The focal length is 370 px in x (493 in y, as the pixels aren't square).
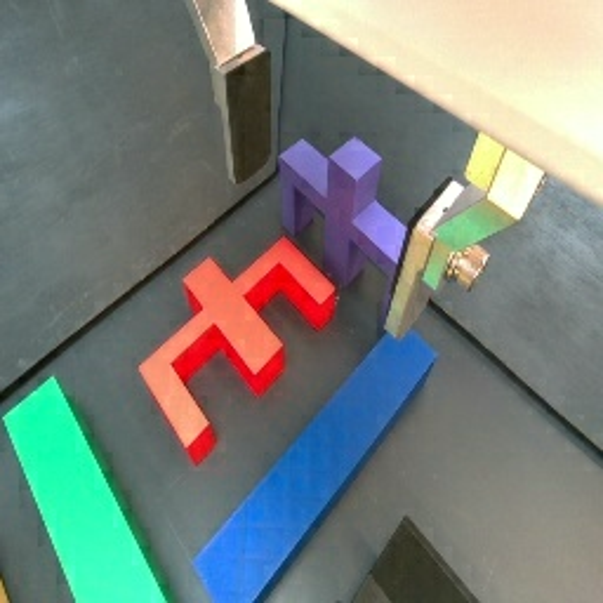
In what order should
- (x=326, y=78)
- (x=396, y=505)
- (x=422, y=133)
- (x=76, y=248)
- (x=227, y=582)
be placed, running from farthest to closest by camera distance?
(x=326, y=78), (x=422, y=133), (x=76, y=248), (x=396, y=505), (x=227, y=582)

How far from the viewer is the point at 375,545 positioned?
0.256 meters

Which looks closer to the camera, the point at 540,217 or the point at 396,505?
the point at 396,505

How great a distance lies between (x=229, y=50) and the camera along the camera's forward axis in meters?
0.128

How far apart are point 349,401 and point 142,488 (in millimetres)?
162

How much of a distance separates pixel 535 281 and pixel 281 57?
321mm

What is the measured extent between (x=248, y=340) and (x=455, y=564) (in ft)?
0.628

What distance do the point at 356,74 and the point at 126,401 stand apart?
1.078 ft

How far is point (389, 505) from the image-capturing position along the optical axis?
0.269 meters

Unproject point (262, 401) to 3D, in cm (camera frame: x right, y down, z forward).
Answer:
(-2.6, 6.1, 30.6)

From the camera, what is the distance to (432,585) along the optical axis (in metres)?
0.221

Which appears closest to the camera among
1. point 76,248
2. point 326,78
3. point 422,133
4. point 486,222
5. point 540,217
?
point 486,222

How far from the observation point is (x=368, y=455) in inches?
10.62

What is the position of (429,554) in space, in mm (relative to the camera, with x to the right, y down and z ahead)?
(82, 113, 220)

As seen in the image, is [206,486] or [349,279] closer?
[206,486]

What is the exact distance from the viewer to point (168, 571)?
24.9cm

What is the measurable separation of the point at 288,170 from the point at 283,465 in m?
0.202

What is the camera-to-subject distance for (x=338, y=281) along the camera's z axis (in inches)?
14.18

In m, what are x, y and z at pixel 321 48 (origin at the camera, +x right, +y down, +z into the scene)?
(0.030, -0.213, 0.407)

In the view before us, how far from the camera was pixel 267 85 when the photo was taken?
14.6cm

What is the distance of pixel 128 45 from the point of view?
1.113 ft

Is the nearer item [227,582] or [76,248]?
[227,582]

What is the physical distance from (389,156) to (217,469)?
0.274 m
